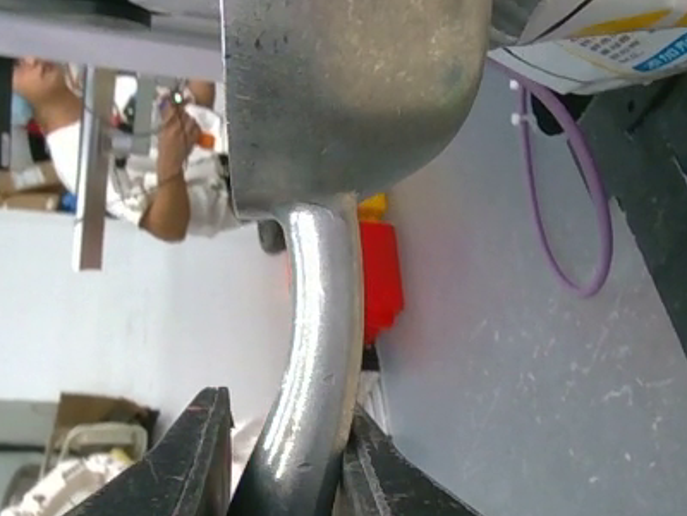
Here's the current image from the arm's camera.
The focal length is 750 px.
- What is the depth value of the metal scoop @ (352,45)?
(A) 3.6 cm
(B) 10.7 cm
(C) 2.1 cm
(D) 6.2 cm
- B
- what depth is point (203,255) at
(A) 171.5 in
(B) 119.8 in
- B
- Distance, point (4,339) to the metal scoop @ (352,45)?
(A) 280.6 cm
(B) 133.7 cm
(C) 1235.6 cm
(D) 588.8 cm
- A
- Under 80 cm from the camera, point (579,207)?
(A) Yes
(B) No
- A
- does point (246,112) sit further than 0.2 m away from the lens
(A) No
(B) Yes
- A
